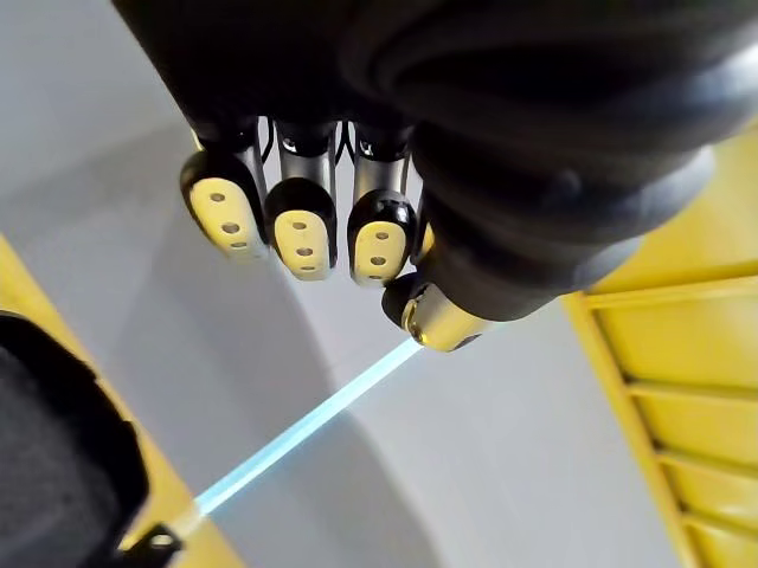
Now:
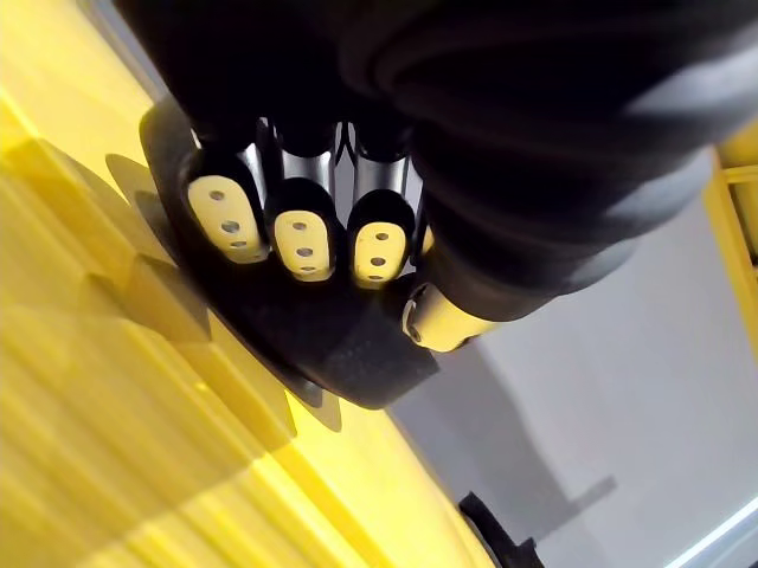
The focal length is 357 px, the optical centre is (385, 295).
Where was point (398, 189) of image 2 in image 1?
moved
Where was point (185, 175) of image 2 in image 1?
on the gripper
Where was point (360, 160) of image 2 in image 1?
on the gripper
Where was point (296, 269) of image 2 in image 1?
moved
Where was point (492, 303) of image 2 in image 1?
on the gripper
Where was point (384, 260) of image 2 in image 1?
moved
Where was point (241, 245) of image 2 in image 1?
moved
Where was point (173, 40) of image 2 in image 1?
on the gripper
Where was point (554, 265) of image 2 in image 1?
on the gripper
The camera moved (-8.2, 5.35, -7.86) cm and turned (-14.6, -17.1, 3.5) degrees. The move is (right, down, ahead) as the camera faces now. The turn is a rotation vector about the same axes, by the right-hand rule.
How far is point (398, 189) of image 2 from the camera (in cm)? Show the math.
In image 1: it moved, so can't triangulate
Estimated depth ~ 11.0 cm
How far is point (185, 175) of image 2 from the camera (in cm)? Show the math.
In image 1: it moves with the camera, so can't triangulate
Estimated depth ~ 9.4 cm
